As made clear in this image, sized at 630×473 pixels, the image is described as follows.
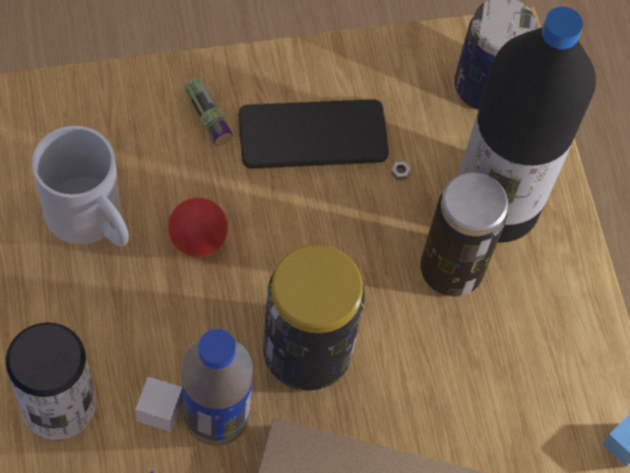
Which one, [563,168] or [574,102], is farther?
[563,168]

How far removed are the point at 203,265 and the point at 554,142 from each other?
0.357 metres

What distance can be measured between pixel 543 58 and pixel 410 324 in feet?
1.028

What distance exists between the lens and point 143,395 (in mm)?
1295

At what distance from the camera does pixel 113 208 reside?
1318 mm

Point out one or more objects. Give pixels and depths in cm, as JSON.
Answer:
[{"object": "nut", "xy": [402, 167], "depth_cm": 144.5}, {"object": "jar", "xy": [464, 234], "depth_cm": 127.4}]

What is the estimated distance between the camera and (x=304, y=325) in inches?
47.61

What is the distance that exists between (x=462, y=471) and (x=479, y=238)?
0.676ft

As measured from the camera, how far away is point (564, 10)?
116.5 centimetres

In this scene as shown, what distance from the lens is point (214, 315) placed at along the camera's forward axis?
4.487 ft

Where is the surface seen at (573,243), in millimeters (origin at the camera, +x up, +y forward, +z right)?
(-7, 1424, 251)

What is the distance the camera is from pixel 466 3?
2514 millimetres

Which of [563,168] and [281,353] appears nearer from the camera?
[281,353]

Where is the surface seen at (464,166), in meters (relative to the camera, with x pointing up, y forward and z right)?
(0.066, 1.366, 0.139)

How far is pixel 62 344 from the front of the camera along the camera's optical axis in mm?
1216

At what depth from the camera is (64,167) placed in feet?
4.568

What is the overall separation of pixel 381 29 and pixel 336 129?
136 mm
